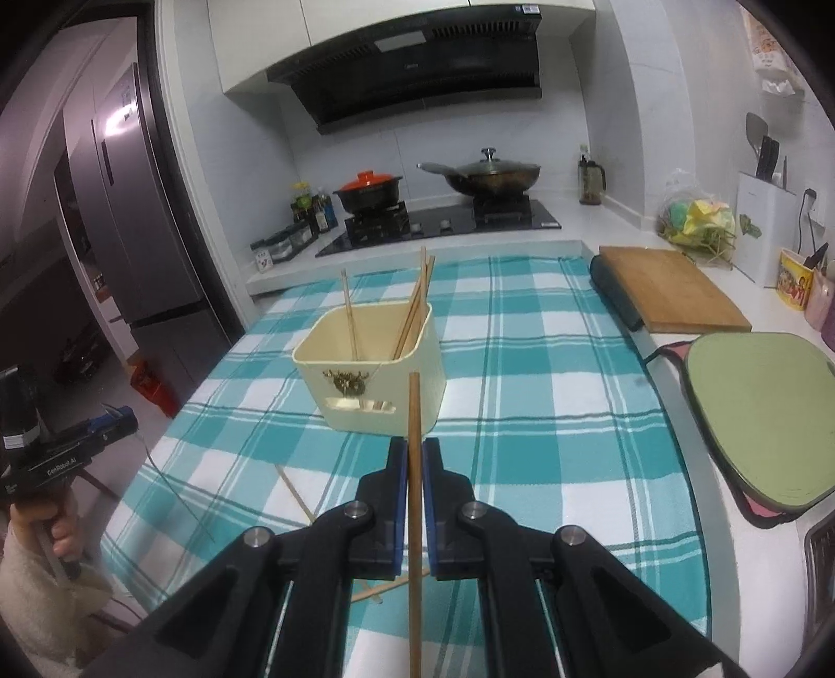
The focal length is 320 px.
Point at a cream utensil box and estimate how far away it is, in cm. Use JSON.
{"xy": [346, 389], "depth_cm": 36.0}
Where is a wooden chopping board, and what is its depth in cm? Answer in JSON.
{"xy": [674, 298], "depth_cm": 37.5}
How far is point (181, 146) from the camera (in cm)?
60.1
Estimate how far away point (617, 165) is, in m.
0.727
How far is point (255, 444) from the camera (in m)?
0.436
